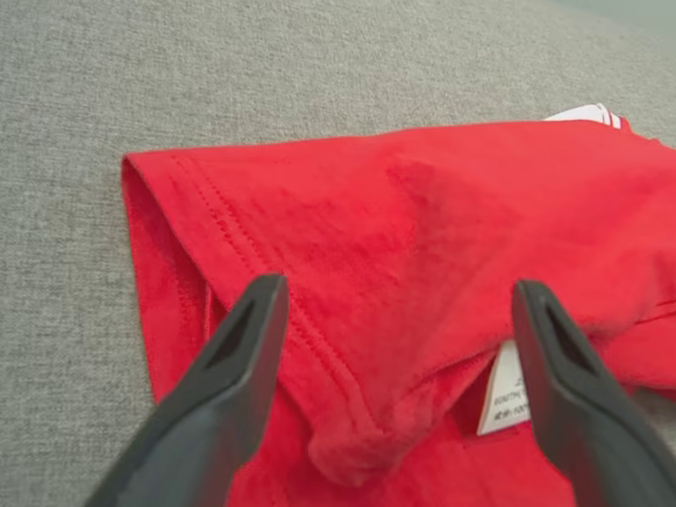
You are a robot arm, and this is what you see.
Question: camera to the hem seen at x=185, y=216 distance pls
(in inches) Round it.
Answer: About 7 inches

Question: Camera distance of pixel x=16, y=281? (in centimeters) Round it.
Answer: About 16 centimeters

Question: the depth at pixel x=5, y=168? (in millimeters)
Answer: About 179 millimeters

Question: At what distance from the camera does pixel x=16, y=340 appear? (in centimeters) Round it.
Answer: About 15 centimeters

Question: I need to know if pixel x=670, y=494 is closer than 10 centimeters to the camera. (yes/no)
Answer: Yes

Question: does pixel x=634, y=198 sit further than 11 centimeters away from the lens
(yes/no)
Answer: Yes

